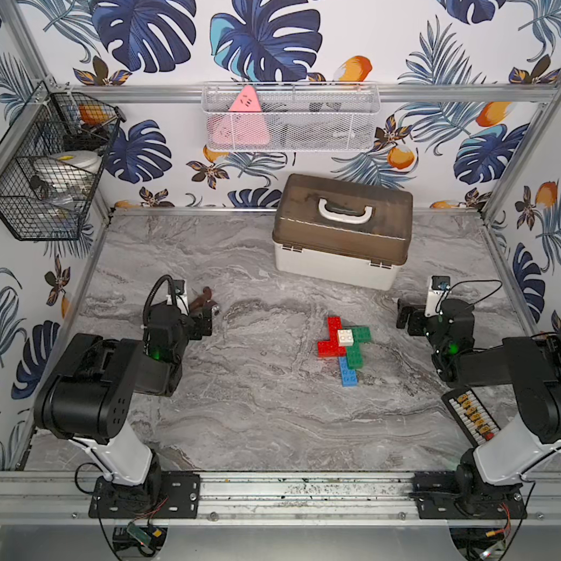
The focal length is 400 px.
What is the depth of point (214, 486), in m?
0.78
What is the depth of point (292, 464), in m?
0.80
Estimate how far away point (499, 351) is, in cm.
60.1
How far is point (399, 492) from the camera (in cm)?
77.2
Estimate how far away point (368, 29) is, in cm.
85.4
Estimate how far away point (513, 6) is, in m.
0.82
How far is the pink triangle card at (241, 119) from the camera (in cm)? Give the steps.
True span ≈ 11.8 cm
Opposite edges: (241, 92), (241, 146)
Span in the image = 146 - 92 = 54 px
Depth = focal length · true span / span in the image = 400 · 11.8 / 54 = 87.4 cm
